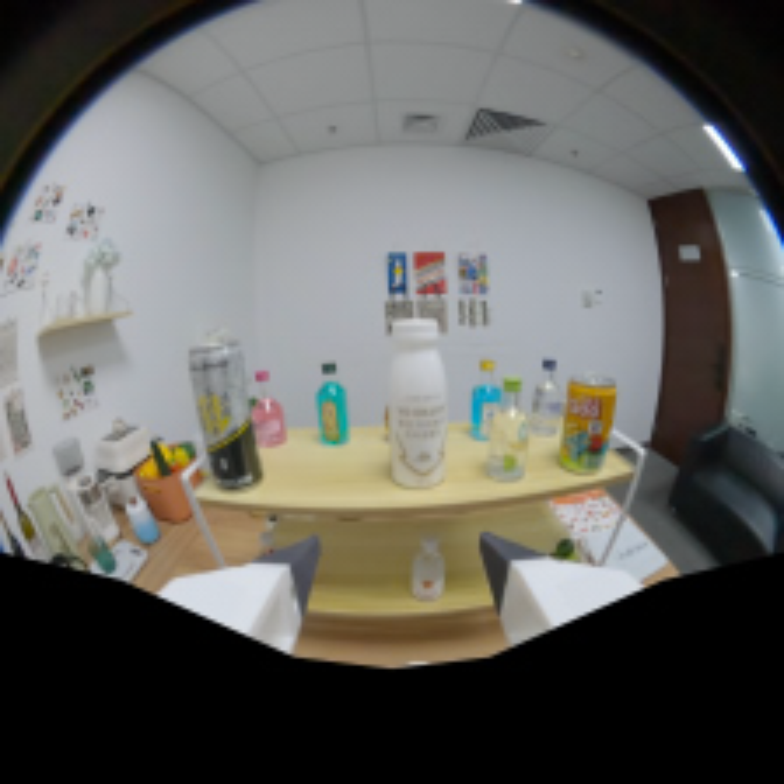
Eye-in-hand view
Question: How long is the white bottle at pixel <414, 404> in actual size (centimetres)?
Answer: Approx. 14.8 centimetres

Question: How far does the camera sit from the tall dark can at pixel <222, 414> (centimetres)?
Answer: Approx. 24.4 centimetres

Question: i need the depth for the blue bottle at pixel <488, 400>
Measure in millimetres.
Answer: Approx. 353 millimetres

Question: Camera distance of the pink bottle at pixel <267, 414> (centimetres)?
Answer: Approx. 36.7 centimetres

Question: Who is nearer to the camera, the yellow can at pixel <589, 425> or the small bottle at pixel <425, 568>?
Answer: The yellow can

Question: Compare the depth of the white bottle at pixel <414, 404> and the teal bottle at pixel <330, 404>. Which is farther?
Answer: The teal bottle

